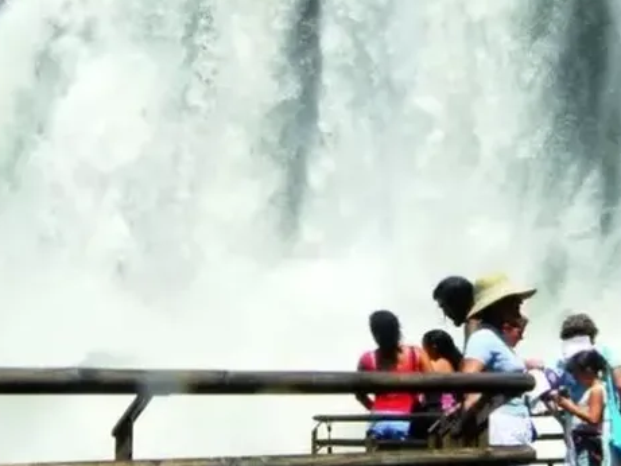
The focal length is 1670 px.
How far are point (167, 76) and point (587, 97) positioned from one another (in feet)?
20.8

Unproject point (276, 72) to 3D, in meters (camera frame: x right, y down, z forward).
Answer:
(-0.46, -2.22, 23.02)

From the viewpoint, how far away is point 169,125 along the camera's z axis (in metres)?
23.9

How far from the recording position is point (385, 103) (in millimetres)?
21691

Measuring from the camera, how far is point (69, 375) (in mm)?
4084

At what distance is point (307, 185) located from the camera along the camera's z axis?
72.9 ft

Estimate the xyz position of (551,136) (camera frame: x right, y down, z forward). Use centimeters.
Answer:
(306, -122, 2103)

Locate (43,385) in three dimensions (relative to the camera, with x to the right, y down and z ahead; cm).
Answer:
(-63, 36, 405)

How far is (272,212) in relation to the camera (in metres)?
22.4

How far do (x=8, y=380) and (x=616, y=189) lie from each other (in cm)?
1729

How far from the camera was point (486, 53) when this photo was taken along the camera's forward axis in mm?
21226

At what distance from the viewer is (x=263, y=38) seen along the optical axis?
23.2 meters

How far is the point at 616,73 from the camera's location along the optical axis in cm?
2101

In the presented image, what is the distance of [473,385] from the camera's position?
493 cm
